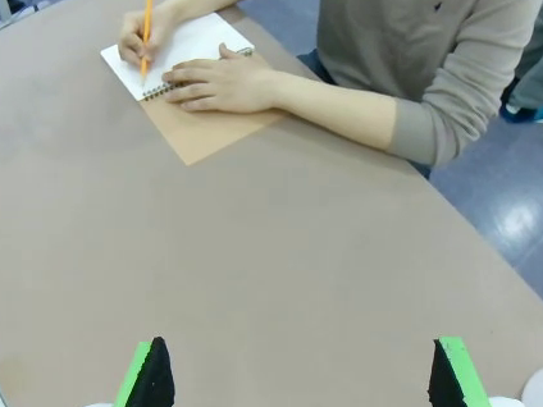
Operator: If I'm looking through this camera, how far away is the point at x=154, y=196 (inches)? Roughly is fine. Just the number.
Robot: 22
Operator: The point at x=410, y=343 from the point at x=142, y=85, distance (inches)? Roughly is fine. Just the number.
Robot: 20
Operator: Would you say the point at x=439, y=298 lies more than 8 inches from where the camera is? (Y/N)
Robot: Y
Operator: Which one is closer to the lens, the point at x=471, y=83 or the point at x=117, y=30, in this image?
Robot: point at x=471, y=83
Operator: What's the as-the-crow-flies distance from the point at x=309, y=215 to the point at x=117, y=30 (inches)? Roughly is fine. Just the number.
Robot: 19
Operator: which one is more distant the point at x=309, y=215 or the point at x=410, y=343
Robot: point at x=309, y=215
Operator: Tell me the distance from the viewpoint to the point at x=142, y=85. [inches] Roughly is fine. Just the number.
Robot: 26
